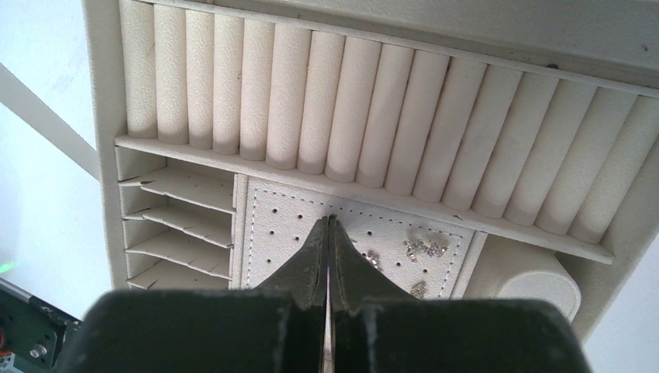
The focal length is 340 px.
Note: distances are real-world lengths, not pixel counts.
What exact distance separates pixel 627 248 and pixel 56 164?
36.4 centimetres

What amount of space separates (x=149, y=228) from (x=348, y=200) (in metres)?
0.113

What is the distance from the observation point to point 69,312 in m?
0.329

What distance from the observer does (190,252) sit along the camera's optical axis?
18.0 centimetres

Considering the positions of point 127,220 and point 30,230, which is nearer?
point 127,220

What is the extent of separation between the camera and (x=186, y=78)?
5.85 inches

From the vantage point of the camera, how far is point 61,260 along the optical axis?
0.304 meters

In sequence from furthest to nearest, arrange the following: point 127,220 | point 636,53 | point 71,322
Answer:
1. point 71,322
2. point 127,220
3. point 636,53

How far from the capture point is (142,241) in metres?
0.182

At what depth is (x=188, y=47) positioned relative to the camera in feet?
0.467

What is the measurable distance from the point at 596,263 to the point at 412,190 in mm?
80

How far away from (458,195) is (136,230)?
6.39 inches

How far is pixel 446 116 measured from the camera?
5.25 inches

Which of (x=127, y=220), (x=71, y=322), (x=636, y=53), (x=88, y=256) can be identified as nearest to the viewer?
(x=636, y=53)

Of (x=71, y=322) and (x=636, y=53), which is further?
(x=71, y=322)

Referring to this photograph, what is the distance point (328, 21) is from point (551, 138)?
9.6cm

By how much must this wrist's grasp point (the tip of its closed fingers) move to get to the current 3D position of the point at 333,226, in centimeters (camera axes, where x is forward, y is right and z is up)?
(-1.8, 0.2, 0.1)

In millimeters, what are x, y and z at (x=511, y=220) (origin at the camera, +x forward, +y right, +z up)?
(142, 77, -14)

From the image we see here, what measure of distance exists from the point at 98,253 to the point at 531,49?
0.344 meters

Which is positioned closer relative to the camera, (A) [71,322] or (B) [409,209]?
(B) [409,209]

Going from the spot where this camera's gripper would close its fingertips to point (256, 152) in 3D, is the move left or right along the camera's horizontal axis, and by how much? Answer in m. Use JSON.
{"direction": "left", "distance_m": 0.033}

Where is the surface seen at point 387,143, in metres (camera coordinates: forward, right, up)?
(0.142, 0.023, 0.018)

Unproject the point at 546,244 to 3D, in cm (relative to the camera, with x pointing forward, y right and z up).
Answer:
(13.4, 8.7, -2.3)

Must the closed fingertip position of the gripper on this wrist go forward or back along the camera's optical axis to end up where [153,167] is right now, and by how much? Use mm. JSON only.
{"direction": "forward", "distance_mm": 26}

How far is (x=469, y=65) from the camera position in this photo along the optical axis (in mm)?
125

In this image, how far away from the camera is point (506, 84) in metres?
0.125

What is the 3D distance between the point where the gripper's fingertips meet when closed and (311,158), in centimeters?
3.0
